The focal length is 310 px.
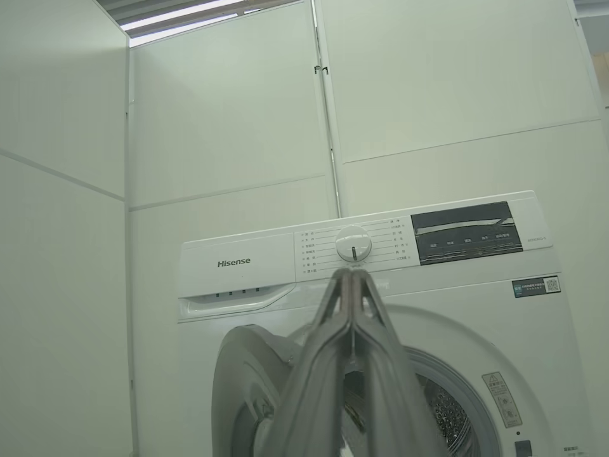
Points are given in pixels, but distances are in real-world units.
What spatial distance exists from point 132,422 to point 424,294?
1.120 m

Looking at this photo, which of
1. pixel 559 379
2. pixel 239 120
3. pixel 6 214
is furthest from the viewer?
pixel 239 120

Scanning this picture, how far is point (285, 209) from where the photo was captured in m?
1.011

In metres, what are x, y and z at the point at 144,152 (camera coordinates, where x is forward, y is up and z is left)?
(1.151, 0.266, 0.554)

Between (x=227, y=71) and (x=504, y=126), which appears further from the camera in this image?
(x=227, y=71)

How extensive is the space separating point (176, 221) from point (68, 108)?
1.461 feet

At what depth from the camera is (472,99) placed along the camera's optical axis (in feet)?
2.854

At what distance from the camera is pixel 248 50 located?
1.084 metres

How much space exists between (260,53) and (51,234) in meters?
0.832

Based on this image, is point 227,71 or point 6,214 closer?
point 6,214

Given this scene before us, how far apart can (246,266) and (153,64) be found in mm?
1081

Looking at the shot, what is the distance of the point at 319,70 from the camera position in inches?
39.71

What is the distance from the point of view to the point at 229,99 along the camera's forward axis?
3.562 feet

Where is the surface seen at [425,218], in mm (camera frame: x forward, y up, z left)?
(425, 13, -173)

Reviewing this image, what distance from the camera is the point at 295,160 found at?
1.005 metres

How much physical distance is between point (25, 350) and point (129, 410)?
0.394 metres

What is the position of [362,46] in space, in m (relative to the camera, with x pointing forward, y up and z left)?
(0.974, 0.594, -0.188)

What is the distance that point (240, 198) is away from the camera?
1.048 meters

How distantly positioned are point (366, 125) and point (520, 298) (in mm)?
712

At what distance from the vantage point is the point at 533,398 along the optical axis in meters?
0.353

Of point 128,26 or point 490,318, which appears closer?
point 490,318

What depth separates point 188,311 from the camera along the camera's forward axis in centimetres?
46.2

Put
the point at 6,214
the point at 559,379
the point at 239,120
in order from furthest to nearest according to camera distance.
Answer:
the point at 239,120 → the point at 6,214 → the point at 559,379
